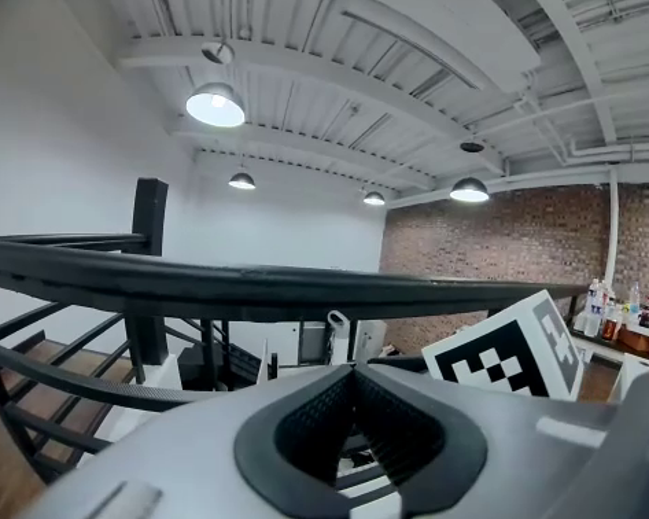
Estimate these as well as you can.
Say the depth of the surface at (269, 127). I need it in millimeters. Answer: 3394 millimeters
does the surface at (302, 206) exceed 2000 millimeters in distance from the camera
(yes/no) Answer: yes
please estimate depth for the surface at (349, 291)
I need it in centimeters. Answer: 30.8 centimeters
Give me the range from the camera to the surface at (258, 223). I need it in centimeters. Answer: 515.9 centimeters
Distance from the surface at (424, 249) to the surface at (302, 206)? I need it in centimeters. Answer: 331.7 centimeters
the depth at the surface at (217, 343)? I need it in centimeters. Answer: 414.1 centimeters
